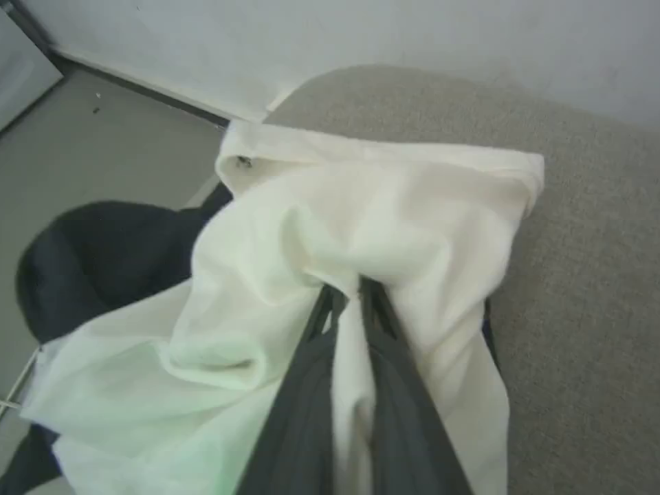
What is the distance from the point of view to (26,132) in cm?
110.8

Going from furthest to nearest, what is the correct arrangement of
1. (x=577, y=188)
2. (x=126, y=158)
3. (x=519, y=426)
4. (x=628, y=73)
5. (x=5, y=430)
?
(x=126, y=158)
(x=5, y=430)
(x=628, y=73)
(x=577, y=188)
(x=519, y=426)

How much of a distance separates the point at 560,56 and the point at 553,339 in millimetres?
262

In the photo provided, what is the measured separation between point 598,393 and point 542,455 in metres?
0.041

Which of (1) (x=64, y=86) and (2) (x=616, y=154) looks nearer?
(2) (x=616, y=154)

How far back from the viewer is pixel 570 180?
213 mm

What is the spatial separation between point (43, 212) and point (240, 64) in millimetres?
749

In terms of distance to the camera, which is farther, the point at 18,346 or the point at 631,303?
the point at 18,346

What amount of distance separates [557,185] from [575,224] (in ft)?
0.111

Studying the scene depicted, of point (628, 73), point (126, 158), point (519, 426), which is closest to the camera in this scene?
point (519, 426)

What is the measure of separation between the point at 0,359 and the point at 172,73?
0.716 metres

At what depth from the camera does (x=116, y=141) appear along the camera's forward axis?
1.007 m

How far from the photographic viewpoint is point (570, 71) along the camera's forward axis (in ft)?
0.923

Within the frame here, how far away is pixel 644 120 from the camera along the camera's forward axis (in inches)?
10.60

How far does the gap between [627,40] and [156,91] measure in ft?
3.416

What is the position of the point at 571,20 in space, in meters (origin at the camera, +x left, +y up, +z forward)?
(-0.199, 0.188, 0.251)

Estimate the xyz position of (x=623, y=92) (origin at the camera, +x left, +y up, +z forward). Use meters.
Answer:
(-0.257, 0.137, 0.264)

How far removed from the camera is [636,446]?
5.29 inches

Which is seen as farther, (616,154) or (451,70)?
(451,70)

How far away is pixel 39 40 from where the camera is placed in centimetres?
101.5

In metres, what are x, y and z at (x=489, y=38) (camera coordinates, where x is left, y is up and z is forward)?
(-0.153, 0.202, 0.306)

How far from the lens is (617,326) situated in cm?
16.4

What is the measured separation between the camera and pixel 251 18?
49.6 cm
